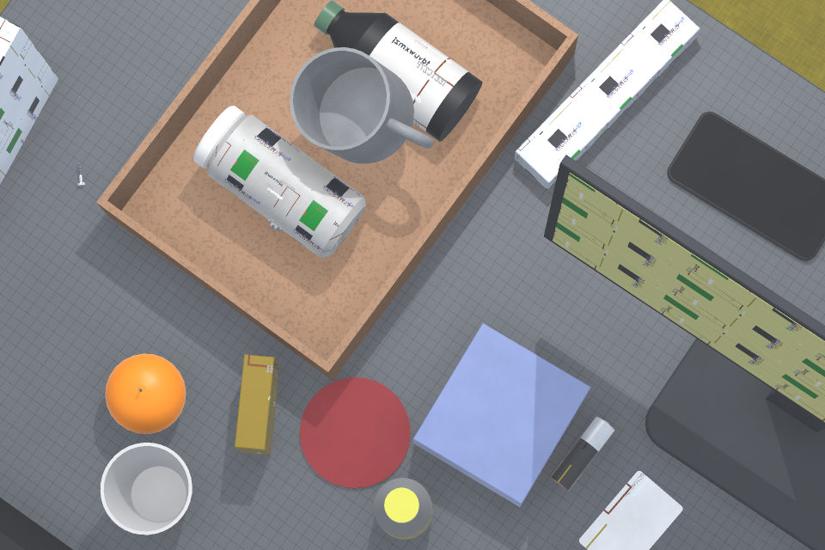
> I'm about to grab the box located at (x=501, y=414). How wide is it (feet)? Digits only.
0.4
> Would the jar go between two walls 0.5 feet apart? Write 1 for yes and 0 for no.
1
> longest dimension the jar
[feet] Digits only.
0.5
